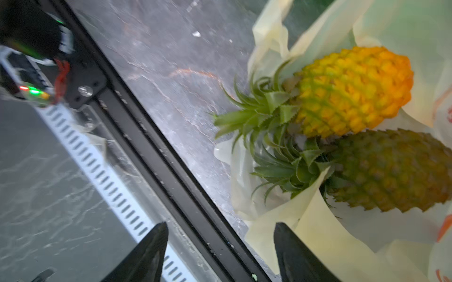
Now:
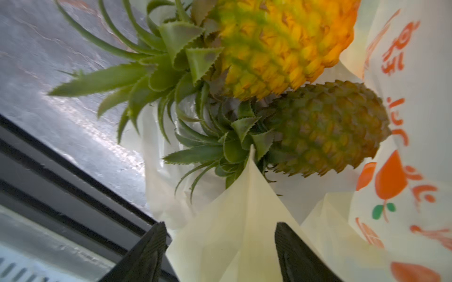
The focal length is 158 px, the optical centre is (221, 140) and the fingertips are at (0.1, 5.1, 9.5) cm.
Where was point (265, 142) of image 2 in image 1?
[328, 169]
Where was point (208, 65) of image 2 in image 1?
[292, 114]
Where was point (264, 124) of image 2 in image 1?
[326, 157]
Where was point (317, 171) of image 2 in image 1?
[377, 203]
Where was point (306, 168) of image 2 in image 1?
[366, 198]
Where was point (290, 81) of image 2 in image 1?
[350, 127]
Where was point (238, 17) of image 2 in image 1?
[313, 86]
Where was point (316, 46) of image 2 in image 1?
[373, 105]
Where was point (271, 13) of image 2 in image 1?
[337, 85]
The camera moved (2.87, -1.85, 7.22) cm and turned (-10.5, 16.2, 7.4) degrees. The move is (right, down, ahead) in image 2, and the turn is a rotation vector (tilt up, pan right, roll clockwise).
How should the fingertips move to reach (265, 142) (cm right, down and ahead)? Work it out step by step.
In image 1: (328, 169)
Lens distortion: small, but non-square pixels can throw off triangulation
Estimated depth ≈ 13.4 cm
Right of the camera = (x - centre x) * depth / focal length = (265 - 221) * 13.4 / 158 = 3.7 cm
Down from the camera = (y - centre y) * depth / focal length = (142 - 140) * 13.4 / 158 = 0.2 cm
Offset = (right, down, depth) - fingertips = (3.7, 0.2, 13.4) - (0.1, 5.1, 9.5) = (3.6, -4.9, 3.9) cm
Would closing now pinch that exact spot? no
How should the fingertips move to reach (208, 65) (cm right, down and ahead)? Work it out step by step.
In image 1: (292, 114)
Lens distortion: small
With the camera's turn undone = (292, 114) rotated by (10.5, -16.2, -7.4) degrees = (240, 80)
Disparity in x = 240 - 208 = 32 px
Pixels from centre = 240 - 221 = 19 px
Depth = (focal length * move right - pixels from centre * move ahead) / disparity = (158 * 2.87 - 19 * 7.22) / 32 = (453.46 - 137.18) / 32 = 316.28 / 32 = 9.9 cm
Right of the camera ≈ -0.8 cm
Down from the camera ≈ -4.4 cm
Offset = (right, down, depth) - fingertips = (-0.8, -4.4, 9.9) - (0.1, 5.1, 9.5) = (-0.9, -9.5, 0.4) cm
Would closing now pinch that exact spot? no
